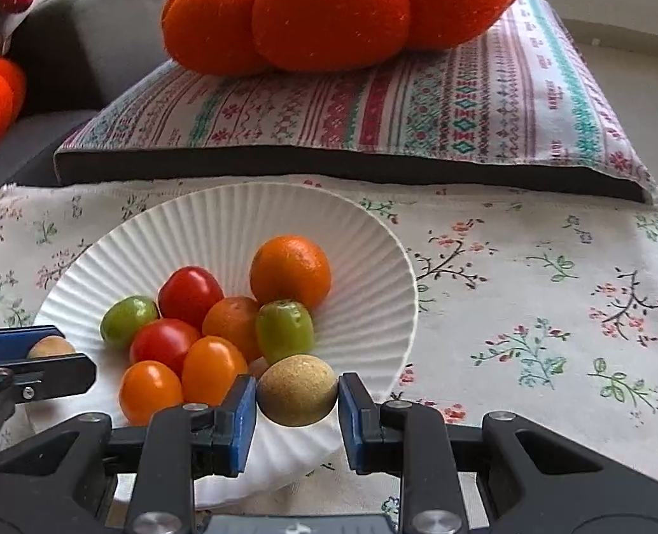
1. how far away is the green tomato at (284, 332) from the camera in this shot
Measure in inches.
8 in.
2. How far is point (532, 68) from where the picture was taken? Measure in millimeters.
352 mm.
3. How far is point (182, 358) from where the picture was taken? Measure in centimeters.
22 cm.
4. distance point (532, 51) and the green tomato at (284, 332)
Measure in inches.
15 in.
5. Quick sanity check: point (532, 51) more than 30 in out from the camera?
Nope.
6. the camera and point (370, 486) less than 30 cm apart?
Yep.
